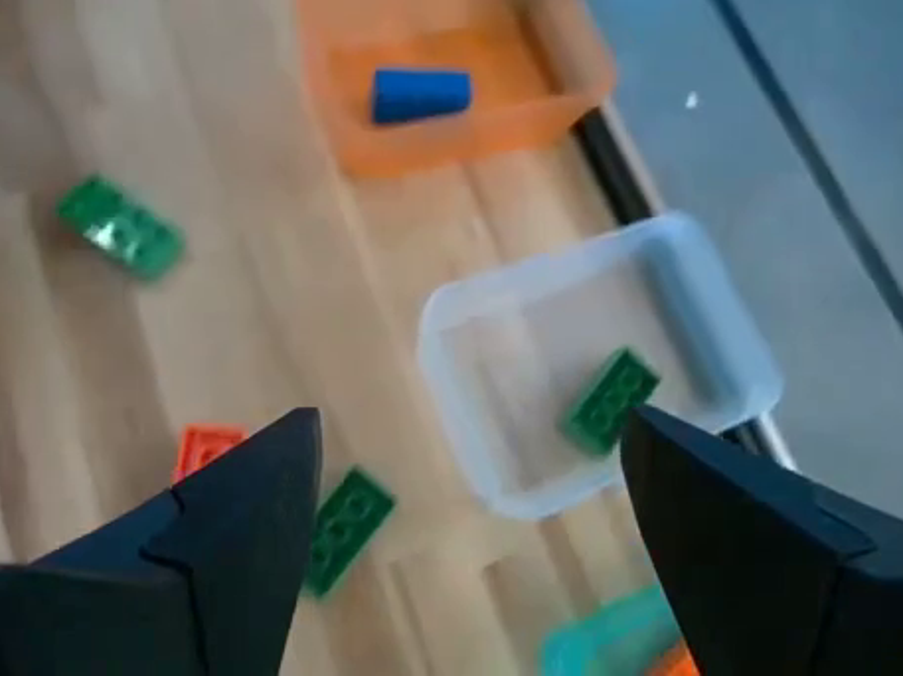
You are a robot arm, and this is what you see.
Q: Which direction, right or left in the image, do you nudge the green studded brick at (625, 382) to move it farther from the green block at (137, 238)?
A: Right
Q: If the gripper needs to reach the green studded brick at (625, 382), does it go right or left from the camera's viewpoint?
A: Right
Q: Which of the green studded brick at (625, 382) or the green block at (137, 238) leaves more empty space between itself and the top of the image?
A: The green studded brick
